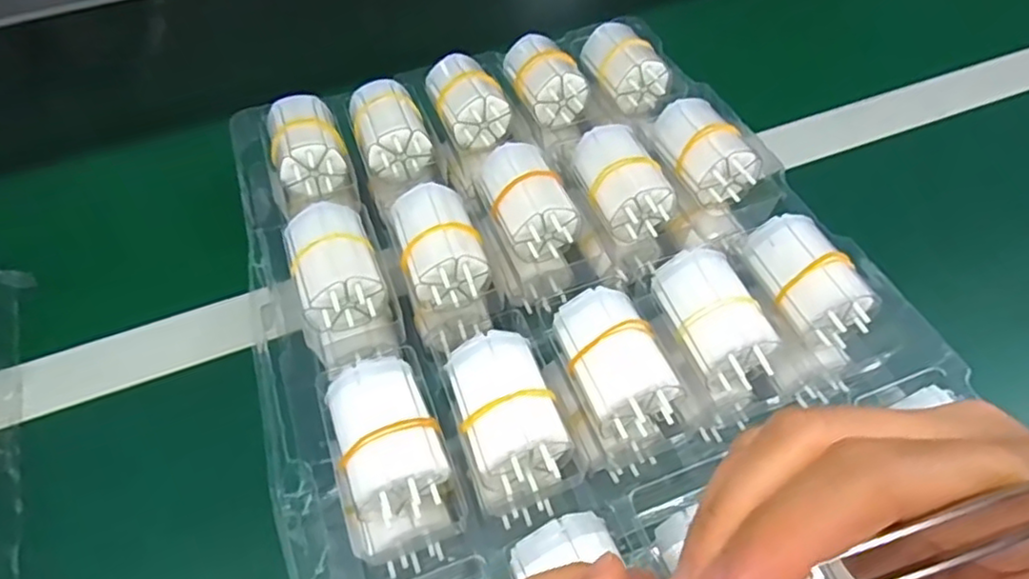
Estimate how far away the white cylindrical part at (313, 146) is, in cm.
37.6
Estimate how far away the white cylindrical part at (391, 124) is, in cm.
37.9
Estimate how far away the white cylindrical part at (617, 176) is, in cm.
34.1
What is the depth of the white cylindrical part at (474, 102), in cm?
39.4
